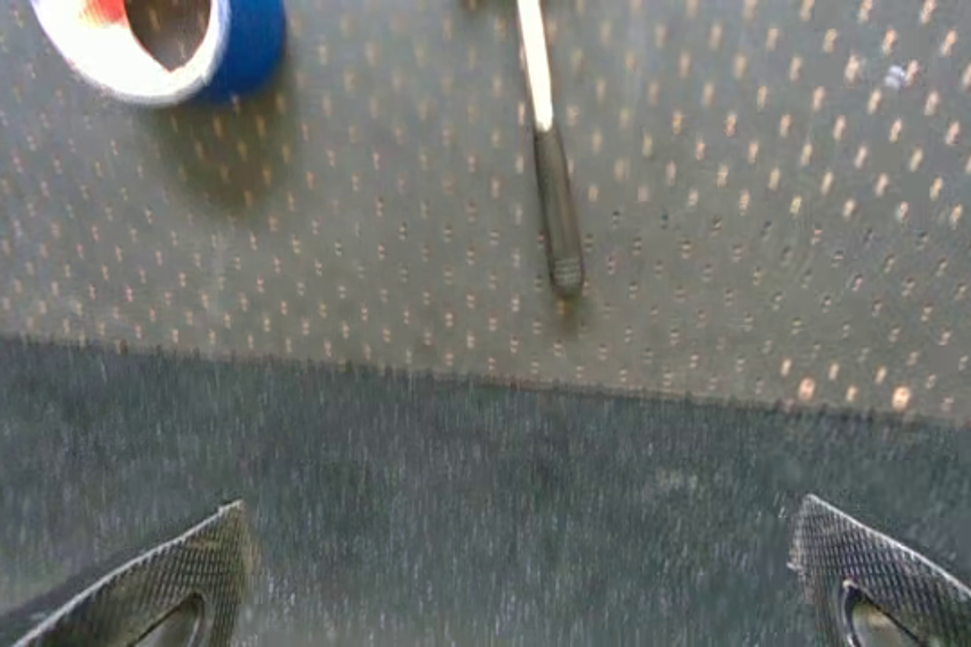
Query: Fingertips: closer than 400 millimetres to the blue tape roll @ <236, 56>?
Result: Yep.
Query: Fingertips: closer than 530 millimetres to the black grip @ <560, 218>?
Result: Yep.
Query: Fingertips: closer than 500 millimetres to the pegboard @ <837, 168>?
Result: Yep.
